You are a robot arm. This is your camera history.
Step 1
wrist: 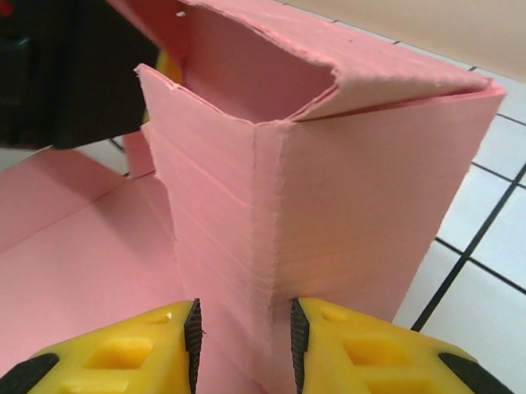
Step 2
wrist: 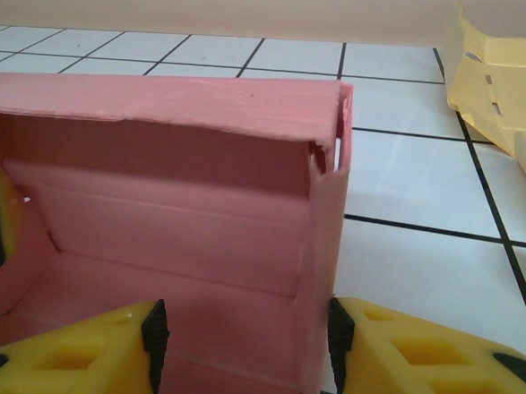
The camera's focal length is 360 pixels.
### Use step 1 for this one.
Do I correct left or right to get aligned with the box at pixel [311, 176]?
I'd say right.

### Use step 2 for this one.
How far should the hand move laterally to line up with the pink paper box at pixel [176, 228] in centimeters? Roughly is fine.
3 cm to the left, approximately.

